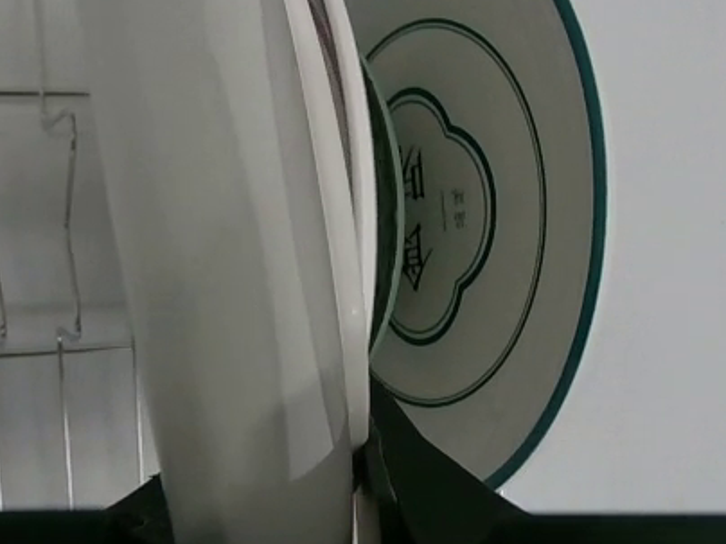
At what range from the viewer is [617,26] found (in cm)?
38.9

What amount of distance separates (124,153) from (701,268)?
41.3 centimetres

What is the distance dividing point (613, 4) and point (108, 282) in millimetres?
300

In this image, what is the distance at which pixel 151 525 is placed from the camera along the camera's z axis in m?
0.072

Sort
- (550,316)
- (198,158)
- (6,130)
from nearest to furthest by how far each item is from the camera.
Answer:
1. (198,158)
2. (550,316)
3. (6,130)

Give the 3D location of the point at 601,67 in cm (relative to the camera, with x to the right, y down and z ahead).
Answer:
(12.8, -11.0, 38.8)

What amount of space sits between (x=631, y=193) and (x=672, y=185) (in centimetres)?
2.7

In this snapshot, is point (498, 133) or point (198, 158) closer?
point (198, 158)

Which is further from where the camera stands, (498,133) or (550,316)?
(498,133)

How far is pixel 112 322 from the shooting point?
12.69 inches

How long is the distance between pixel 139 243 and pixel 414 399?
193mm

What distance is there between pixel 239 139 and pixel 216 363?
0.021 m

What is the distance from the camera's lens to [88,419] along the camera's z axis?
1.060 ft

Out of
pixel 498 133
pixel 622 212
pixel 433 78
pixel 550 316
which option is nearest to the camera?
pixel 550 316

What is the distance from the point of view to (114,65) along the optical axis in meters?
0.061

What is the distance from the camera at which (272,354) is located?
0.230ft

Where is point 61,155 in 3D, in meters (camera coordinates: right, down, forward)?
(-0.136, -0.053, 0.312)

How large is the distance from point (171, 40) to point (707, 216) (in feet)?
1.352

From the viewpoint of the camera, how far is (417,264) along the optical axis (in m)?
0.249

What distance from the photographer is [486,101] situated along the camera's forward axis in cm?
21.5

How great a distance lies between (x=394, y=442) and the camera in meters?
0.103

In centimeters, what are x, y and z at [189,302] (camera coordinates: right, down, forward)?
(-1.6, 0.3, 6.5)
